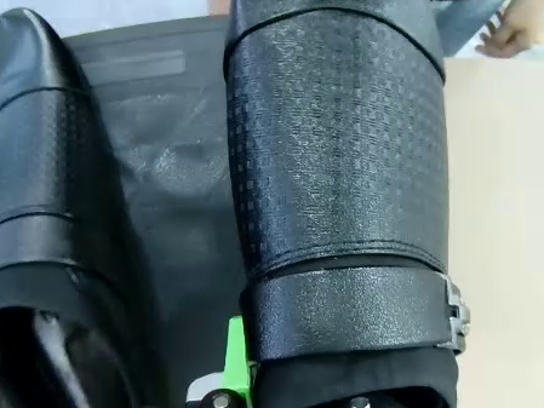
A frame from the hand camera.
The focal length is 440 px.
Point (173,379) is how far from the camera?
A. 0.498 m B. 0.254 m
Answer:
B. 0.254 m
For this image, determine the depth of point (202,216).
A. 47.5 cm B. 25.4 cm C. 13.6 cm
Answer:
B. 25.4 cm
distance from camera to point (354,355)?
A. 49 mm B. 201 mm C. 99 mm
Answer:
C. 99 mm
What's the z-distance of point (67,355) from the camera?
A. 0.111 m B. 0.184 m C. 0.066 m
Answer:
B. 0.184 m
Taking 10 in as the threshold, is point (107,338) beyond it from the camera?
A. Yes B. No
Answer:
B. No
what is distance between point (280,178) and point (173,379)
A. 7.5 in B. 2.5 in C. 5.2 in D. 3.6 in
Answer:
A. 7.5 in
